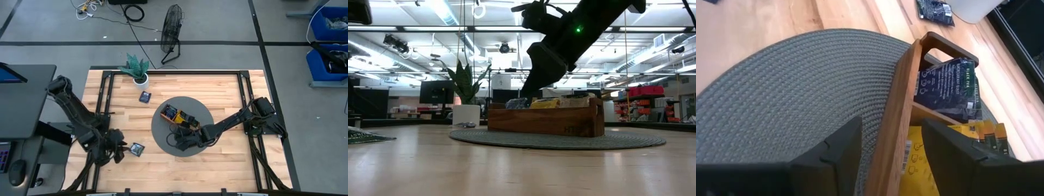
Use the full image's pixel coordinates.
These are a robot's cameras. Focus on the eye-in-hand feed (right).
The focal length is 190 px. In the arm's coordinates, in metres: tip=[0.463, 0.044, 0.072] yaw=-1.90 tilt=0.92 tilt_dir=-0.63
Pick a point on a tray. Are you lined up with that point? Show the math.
Tray: pixel (894, 112)
Spot straight below the gripper: (856, 152)
Gap right in the image ≈ 0.027 m
Gap up in the image ≈ 0.032 m
Image right, in the arm's axes = (cos(yaw), sin(yaw)) = (cos(-1.90), sin(-1.90)) = (-0.323, -0.946)
Image up, in the arm's axes = (-sin(yaw), cos(yaw)) = (0.946, -0.323)
Move = gap right × image right + gap up × image up = 0.027 × (-0.323, -0.946) + 0.032 × (0.946, -0.323) = (0.022, -0.036) m
Target = tip + move = (0.463, 0.044) + (0.022, -0.036) = (0.485, 0.008) m
Length of the move = √(0.022² + (-0.036)²) = 0.042 m
Lined up (within 0.02 m)? 0.042 ≥ 0.02, so no
